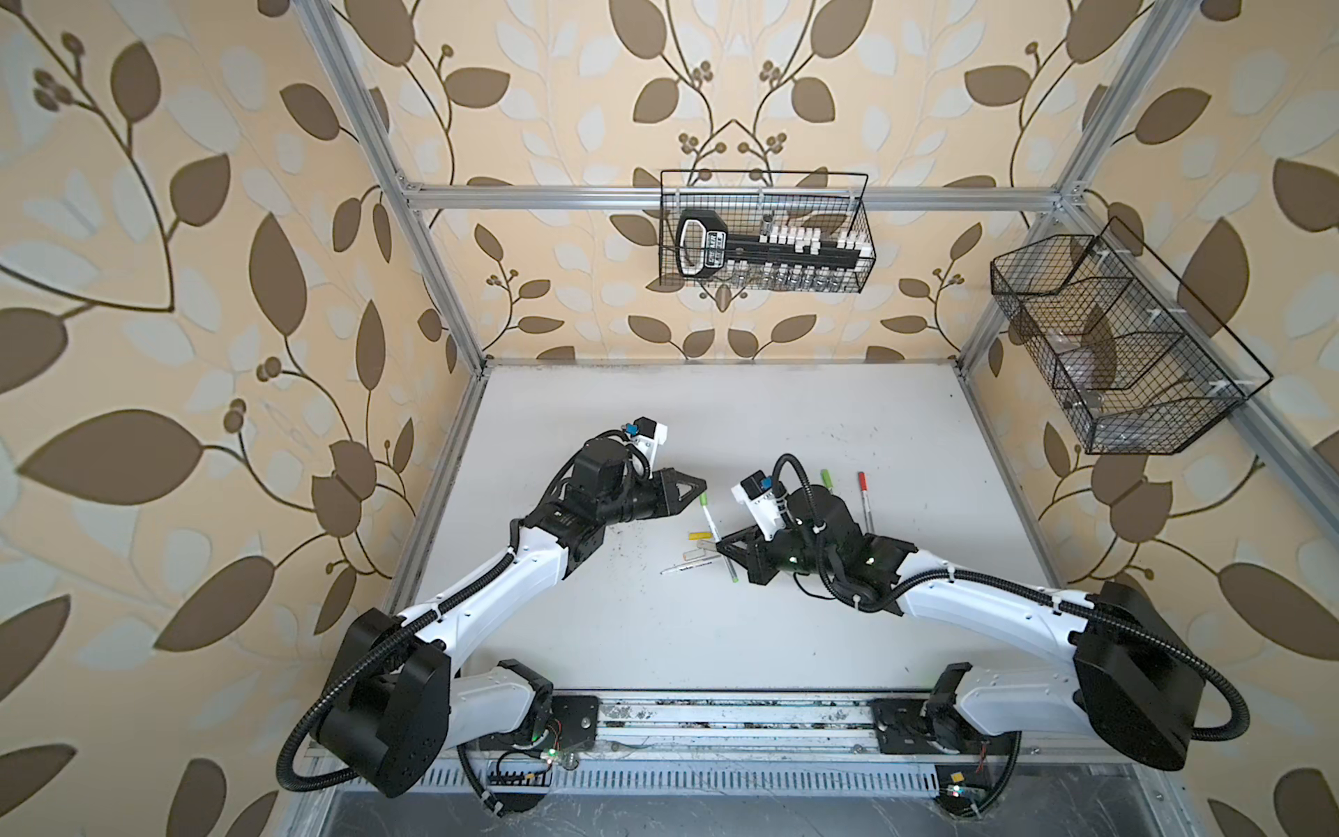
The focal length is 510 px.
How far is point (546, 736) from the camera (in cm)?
73.8
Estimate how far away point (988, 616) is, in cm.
50.4
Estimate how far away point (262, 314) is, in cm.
67.0
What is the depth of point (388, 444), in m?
0.94
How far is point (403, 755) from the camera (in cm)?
41.2
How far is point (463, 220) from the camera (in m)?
1.01
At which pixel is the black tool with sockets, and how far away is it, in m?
(706, 244), 0.856 m
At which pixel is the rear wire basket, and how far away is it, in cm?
(722, 229), 83.8 cm
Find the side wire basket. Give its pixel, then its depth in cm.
(1093, 328), 82.7 cm
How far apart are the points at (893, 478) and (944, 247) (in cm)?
47.6
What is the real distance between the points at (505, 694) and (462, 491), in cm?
53.7
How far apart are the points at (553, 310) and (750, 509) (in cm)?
70.6
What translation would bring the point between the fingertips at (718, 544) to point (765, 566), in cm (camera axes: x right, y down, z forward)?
6.0, 0.8, -8.5
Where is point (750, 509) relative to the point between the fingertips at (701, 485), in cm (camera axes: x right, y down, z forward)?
6.7, 2.4, -7.9
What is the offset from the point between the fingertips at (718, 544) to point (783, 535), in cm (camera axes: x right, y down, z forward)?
8.5, -3.4, -8.3
